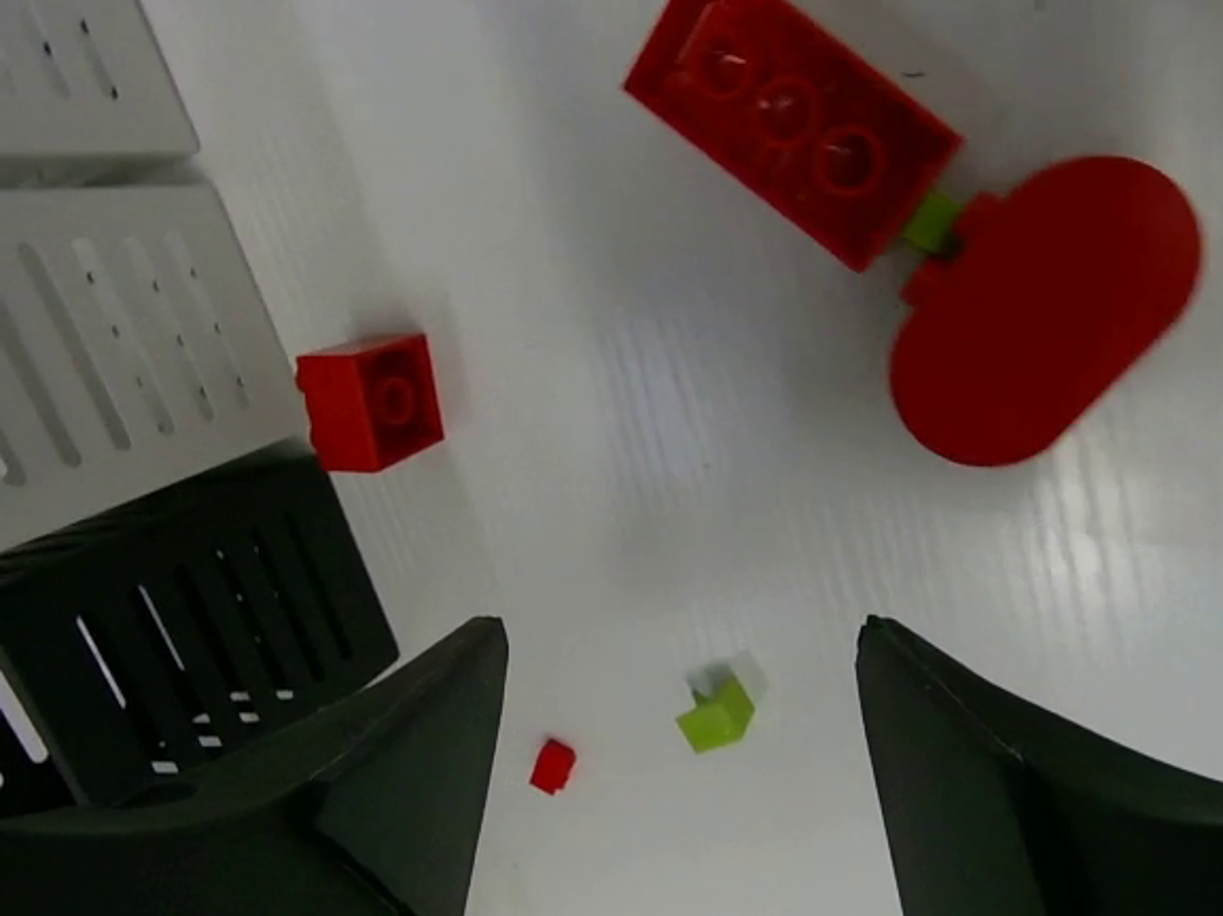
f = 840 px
Prompt: To put the red round lego near [1075, 270] at the image centre by sliding the object itself, should it move right or left?
Response: left

Prompt: If the long red lego near [742, 75] were nudged slightly to the right from the camera's view, would the long red lego near [742, 75] and the red round lego near [1075, 270] end up closer together or further apart?
Response: closer together

Prompt: Suppose the photo is turned upside down. Does the long red lego near [742, 75] end up nearer the top than the red round lego near [1075, 270]?
Response: no

